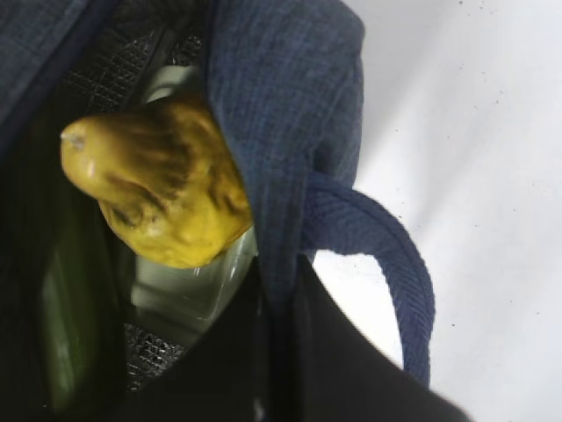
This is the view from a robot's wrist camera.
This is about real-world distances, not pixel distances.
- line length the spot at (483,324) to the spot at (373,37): 20.0 centimeters
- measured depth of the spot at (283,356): 9.5 centimeters
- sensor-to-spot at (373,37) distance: 26.8 centimeters
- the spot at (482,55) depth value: 26.3 centimeters
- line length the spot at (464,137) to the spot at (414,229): 6.6 centimeters
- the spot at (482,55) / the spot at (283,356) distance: 23.9 centimeters
